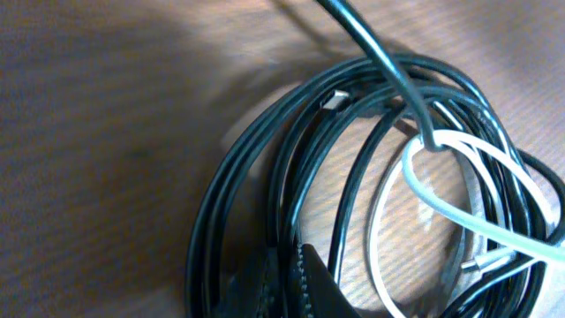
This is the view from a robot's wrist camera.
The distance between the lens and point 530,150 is 7 in.
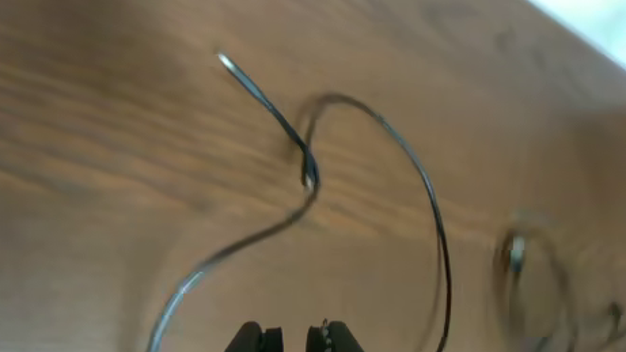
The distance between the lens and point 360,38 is 16 in.
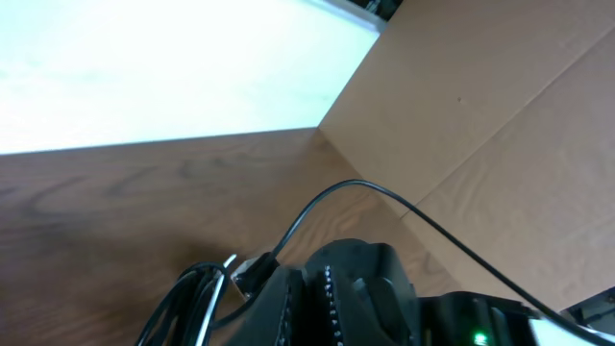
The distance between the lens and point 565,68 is 26 in.
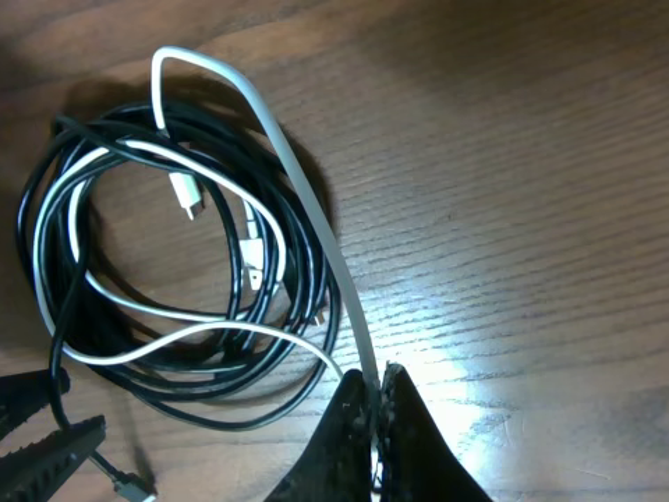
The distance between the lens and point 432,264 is 8 in.
